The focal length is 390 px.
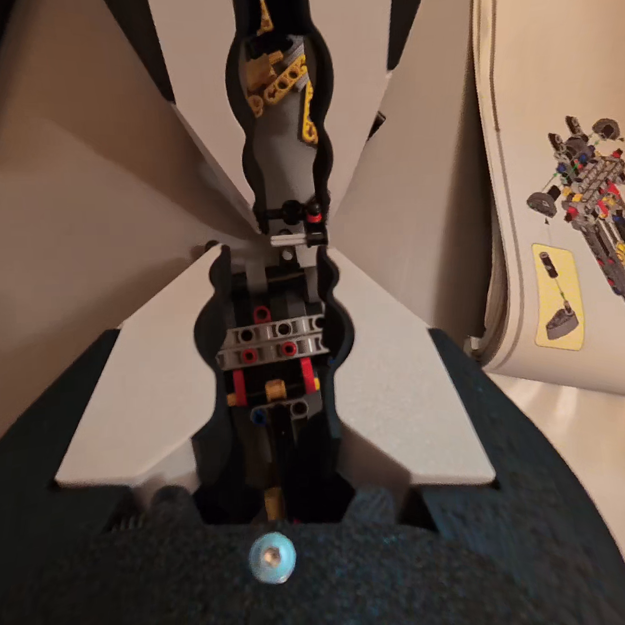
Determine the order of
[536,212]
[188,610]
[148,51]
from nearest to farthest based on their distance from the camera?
[188,610], [148,51], [536,212]

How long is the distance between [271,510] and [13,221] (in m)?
0.168

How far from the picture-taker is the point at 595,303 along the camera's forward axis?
0.189 m

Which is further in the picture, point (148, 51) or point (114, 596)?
point (148, 51)

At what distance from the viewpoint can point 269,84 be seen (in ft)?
0.605

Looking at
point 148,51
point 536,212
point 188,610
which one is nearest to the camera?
point 188,610

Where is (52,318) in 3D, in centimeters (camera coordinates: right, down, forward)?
(-11.6, 0.2, 16.3)

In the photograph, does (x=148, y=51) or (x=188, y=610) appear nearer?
(x=188, y=610)

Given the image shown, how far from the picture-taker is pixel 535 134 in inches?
8.10

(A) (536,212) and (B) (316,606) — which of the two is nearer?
(B) (316,606)

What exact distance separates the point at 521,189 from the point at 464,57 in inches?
3.22

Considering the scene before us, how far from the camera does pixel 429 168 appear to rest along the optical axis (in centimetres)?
20.3

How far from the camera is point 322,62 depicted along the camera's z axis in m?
0.123

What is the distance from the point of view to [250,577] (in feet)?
0.162

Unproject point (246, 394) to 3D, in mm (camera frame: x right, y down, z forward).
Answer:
(-28, 33, 158)

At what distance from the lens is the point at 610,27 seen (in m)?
0.224

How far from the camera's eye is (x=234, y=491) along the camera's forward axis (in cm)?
17.2

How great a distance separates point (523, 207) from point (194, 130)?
15.2cm

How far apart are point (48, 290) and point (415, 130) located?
0.639ft

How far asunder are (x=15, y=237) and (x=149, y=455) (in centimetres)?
15.4

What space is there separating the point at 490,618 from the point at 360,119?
0.133 m

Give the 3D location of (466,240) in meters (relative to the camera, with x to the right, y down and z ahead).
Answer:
(0.078, -0.038, 0.206)

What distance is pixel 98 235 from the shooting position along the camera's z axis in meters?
0.168
